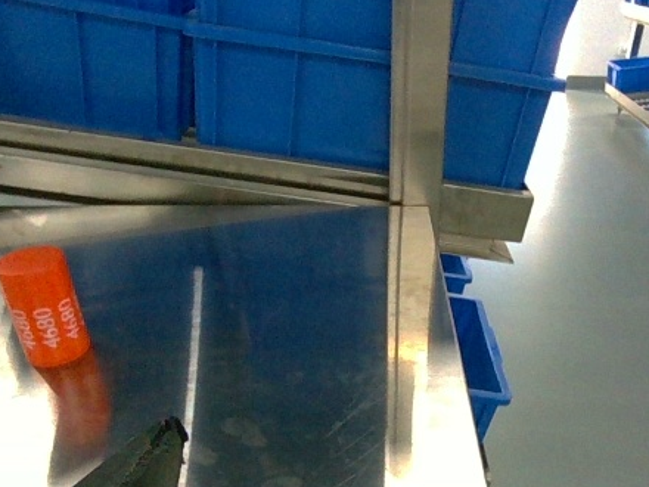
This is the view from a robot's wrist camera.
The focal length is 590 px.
est. length of the capacitor: 9.3 centimetres.
